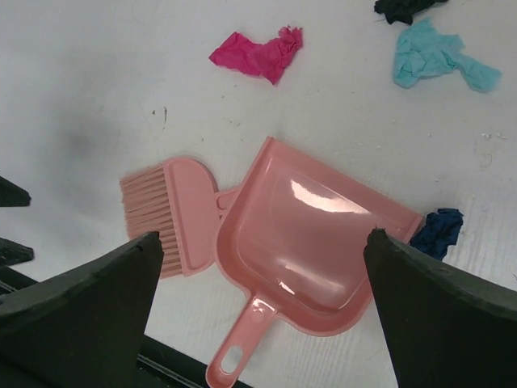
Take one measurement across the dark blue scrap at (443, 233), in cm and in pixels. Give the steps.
Physical size ≈ 2.6 cm
Edge pixels: (426, 222), (456, 242)
Size in pixels = sqrt((456 - 426)^2 + (242 - 222)^2) = 36 px
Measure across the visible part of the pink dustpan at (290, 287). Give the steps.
Physical size ≈ 13.0 cm
Edge pixels: (216, 245), (354, 323)
Size in pixels = sqrt((354 - 216)^2 + (323 - 245)^2) = 159 px
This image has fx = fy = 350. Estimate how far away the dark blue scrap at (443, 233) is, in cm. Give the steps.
Distance from the camera = focal length * physical size / size in pixels = 350 * 2.6 / 36 = 25.3 cm
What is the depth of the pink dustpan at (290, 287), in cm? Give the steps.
Distance from the camera = focal length * physical size / size in pixels = 350 * 13.0 / 159 = 28.6 cm
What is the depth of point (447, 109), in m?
0.272
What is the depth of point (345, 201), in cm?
29.6
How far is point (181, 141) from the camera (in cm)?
36.3
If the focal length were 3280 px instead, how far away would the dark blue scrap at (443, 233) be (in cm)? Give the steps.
Distance from the camera = focal length * physical size / size in pixels = 3280 * 2.6 / 36 = 236.9 cm
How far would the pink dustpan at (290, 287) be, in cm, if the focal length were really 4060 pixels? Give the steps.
Distance from the camera = focal length * physical size / size in pixels = 4060 * 13.0 / 159 = 331.9 cm
